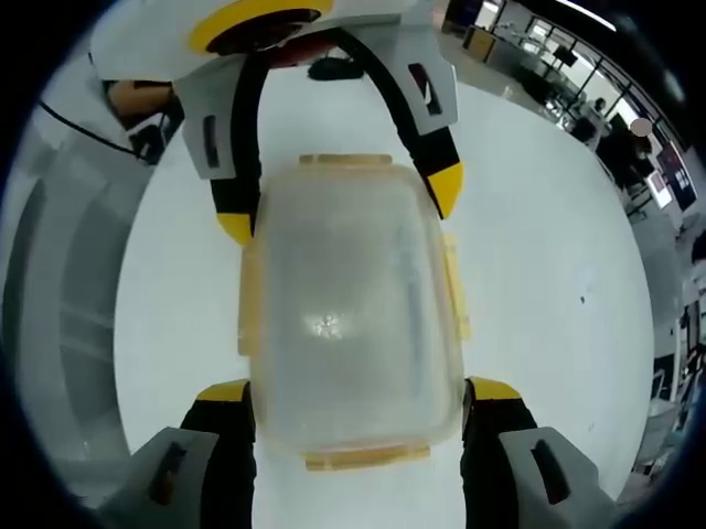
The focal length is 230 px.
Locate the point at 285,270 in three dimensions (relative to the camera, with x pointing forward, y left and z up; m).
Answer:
(0.159, 0.050, 0.000)

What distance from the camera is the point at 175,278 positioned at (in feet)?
0.57

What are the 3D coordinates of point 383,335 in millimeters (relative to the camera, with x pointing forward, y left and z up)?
(151, -18, -44)

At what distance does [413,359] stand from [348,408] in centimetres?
5.4

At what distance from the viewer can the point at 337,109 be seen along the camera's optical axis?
10.62 inches

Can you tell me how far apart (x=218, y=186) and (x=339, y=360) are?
12.7cm

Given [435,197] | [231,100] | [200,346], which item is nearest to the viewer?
[231,100]

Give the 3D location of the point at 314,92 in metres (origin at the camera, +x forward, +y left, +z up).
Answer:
(0.286, 0.066, 0.282)

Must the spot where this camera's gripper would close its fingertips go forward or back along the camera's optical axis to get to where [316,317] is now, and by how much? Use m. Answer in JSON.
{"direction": "forward", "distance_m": 0.025}

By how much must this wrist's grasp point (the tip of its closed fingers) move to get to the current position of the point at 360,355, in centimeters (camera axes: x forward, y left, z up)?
(1.8, 0.9, 0.0)

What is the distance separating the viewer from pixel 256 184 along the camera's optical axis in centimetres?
11.3

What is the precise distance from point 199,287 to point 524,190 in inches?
16.36

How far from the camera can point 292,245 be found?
16.4 cm

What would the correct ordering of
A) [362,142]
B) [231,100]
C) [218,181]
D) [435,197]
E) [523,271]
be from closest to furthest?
[231,100]
[218,181]
[435,197]
[523,271]
[362,142]

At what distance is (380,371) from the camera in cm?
14.2

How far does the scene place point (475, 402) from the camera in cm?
7.5

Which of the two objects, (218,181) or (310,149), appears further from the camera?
(310,149)

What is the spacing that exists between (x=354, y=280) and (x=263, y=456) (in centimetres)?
16.3

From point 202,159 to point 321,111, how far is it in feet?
0.81

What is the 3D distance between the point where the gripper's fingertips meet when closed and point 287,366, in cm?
5.9

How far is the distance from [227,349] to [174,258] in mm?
109

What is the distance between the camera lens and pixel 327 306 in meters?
0.16

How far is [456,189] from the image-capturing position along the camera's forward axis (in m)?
0.12

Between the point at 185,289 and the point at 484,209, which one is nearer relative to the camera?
the point at 185,289

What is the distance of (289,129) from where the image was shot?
0.25m

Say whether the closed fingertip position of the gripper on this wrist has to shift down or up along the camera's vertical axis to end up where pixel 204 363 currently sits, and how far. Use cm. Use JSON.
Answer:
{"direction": "down", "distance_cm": 2.3}

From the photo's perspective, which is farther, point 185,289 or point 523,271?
point 523,271
